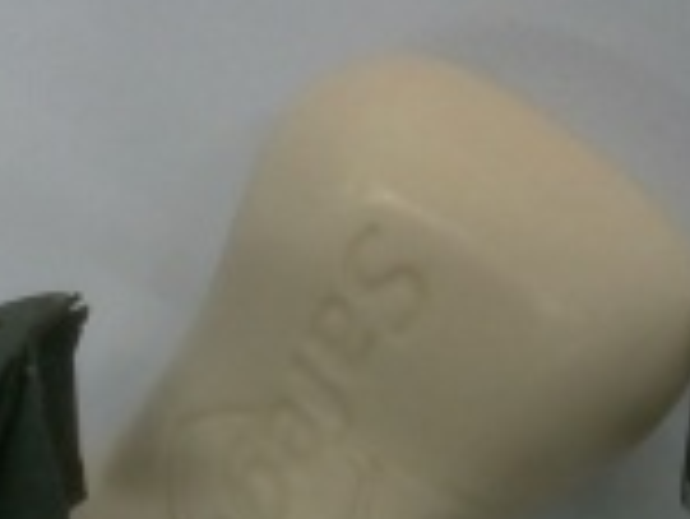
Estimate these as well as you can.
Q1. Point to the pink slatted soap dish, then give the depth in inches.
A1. I can't find the pink slatted soap dish in this picture.

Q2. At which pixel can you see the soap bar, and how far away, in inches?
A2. x=377, y=479, 4 inches

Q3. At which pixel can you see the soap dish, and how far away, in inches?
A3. No soap dish in view, so I can't say.

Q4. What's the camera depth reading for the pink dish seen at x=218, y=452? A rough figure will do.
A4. The camera can't see the pink dish from here.

